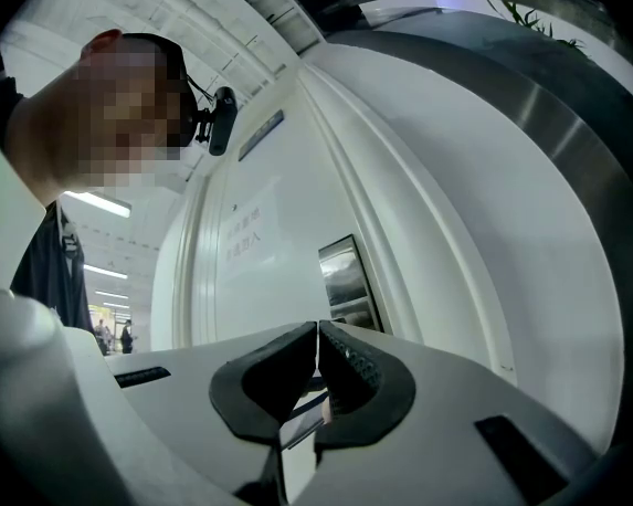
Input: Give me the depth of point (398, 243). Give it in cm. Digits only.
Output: 18.7
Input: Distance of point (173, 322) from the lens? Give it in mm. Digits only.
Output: 562
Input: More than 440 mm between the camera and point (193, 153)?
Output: yes
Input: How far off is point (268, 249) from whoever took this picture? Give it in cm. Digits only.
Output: 37.7
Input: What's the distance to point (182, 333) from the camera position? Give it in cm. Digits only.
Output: 53.3
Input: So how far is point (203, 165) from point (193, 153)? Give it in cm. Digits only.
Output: 23.2
